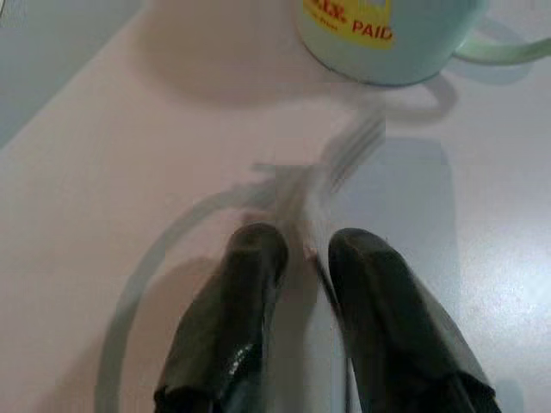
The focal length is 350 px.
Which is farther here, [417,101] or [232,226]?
[417,101]

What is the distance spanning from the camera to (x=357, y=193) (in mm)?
134

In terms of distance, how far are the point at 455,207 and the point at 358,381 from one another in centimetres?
8.8

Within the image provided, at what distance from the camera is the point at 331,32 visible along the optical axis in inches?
5.60

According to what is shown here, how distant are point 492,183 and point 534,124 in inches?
1.59

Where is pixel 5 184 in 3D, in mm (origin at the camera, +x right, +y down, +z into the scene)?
(-105, -9, 134)

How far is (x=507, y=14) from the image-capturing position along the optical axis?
0.593 ft

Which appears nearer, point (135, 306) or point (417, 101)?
point (135, 306)

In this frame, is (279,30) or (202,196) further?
(279,30)

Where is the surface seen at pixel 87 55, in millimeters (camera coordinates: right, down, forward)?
(-88, -70, 160)

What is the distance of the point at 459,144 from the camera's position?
0.148 meters

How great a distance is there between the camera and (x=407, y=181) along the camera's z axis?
0.139 meters

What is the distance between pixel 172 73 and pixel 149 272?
8.9 centimetres

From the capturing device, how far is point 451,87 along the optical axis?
0.523 feet

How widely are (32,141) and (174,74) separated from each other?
6.5 centimetres

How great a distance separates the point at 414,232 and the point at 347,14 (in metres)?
0.085

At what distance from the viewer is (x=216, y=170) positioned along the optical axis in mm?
137

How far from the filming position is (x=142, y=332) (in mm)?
114

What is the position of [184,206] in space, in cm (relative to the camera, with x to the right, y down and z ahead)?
(-3.5, 0.0, 13.1)

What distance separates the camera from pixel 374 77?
15.3 cm

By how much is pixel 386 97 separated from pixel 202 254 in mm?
103
